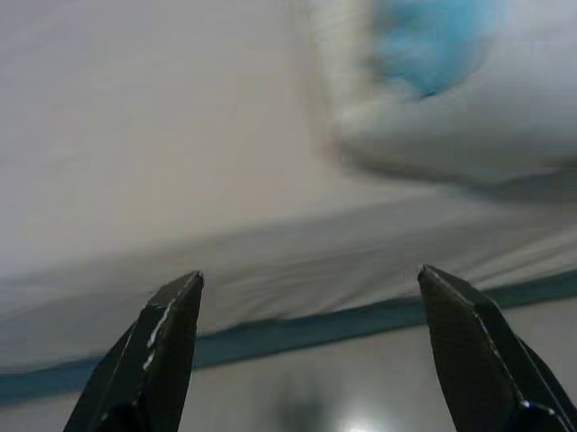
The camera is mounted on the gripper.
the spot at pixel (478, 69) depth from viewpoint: 24 centimetres
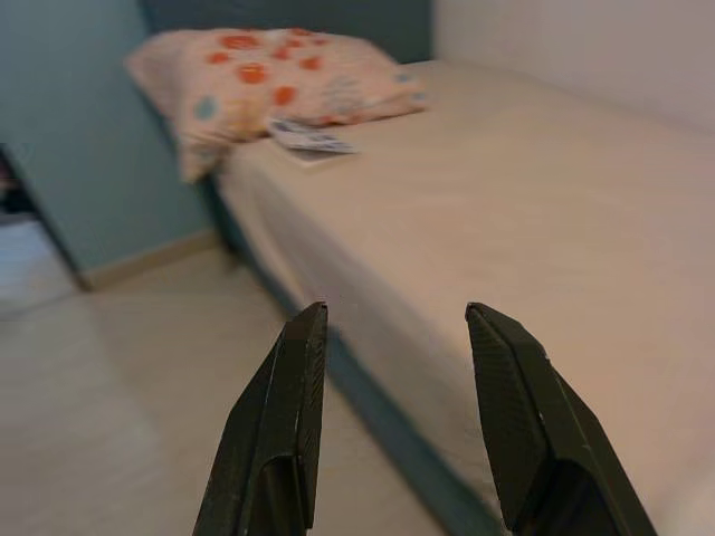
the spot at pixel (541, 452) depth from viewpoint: 7 centimetres
